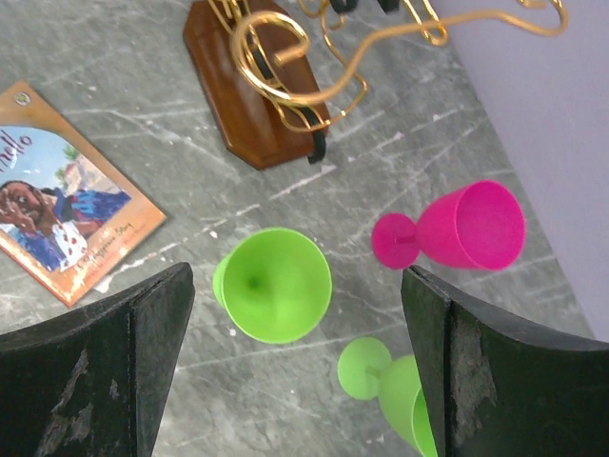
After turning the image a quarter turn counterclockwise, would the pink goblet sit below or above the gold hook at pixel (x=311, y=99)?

Above

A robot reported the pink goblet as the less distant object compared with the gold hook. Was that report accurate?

No

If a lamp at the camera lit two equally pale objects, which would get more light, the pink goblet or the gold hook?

The gold hook

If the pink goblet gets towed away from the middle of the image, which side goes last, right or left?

Left

